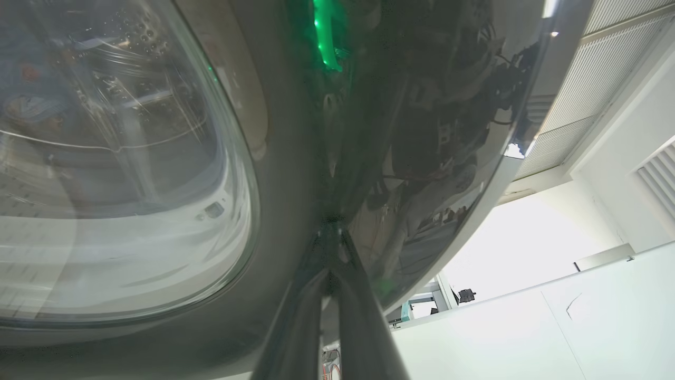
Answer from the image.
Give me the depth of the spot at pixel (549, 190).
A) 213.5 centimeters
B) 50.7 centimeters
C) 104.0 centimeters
A)
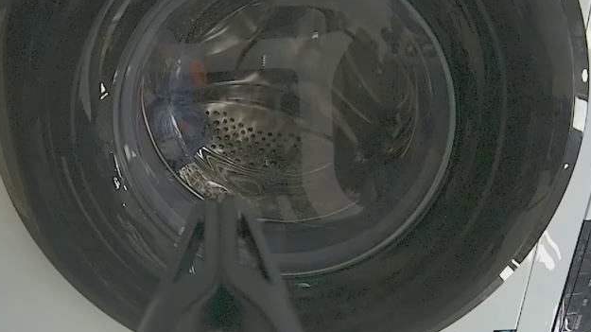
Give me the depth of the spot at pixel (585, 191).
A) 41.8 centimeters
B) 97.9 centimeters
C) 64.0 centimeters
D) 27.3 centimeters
A)
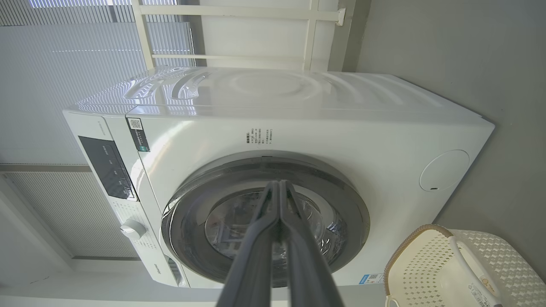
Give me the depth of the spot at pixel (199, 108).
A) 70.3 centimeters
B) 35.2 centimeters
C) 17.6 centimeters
B)
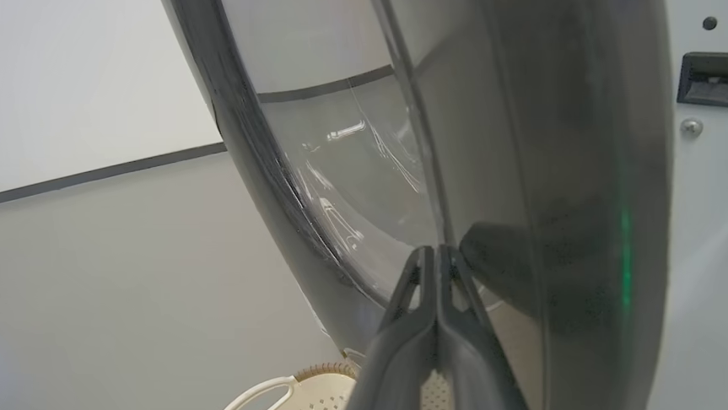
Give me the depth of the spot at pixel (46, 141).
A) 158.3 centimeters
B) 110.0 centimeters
A)
